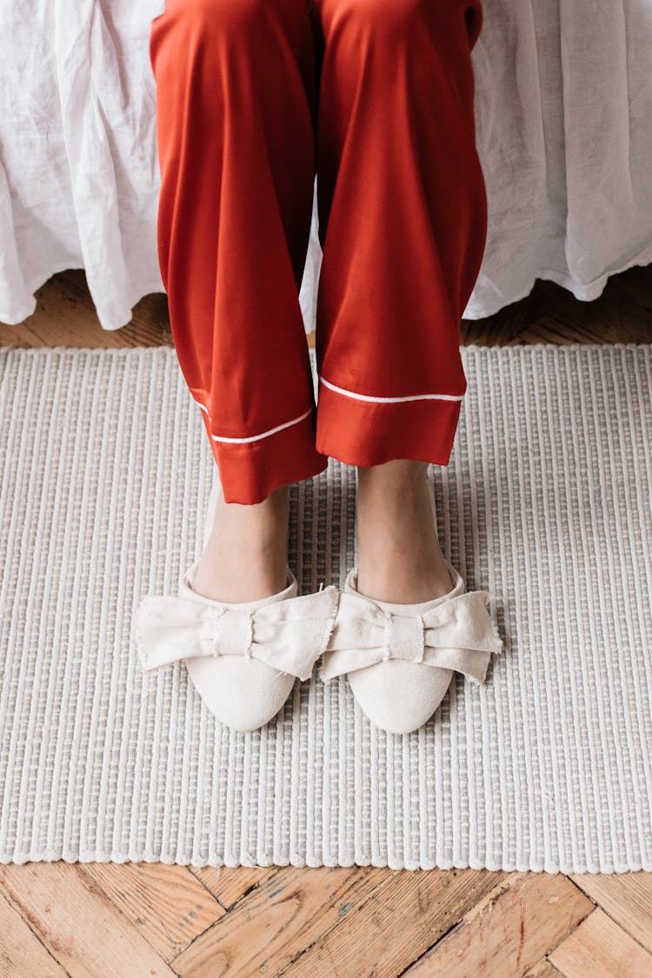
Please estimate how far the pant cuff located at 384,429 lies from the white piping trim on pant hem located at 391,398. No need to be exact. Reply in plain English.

My estimate is 30 millimeters.

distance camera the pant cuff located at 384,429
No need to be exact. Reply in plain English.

1161 millimeters or so.

